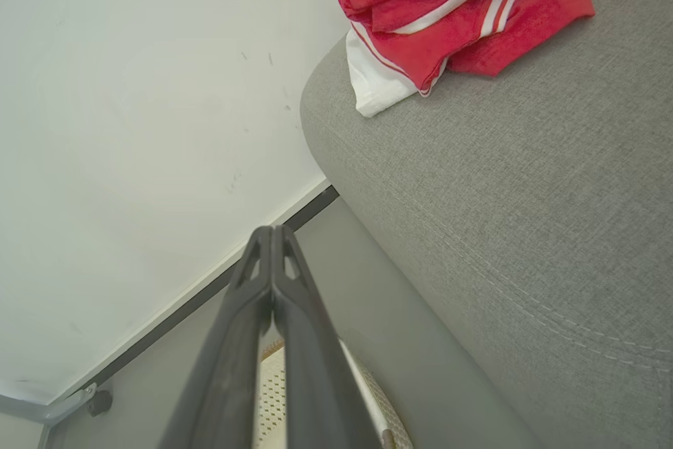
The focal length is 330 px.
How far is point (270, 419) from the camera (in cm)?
52.1
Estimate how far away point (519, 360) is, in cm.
19.5
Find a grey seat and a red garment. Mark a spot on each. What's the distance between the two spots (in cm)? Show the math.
Grey seat: at (531, 182), depth ≈ 19.1 cm
Red garment: at (537, 0), depth ≈ 20.9 cm
Offset in the image plane ≈ 12.4 cm
Depth offset = 20.9 − 19.1 = 1.8 cm
Total distance = √(offset in the image plane² + depth offset²) = √(12.4² + 1.8²) = 12.5 cm
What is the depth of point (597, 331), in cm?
15.3
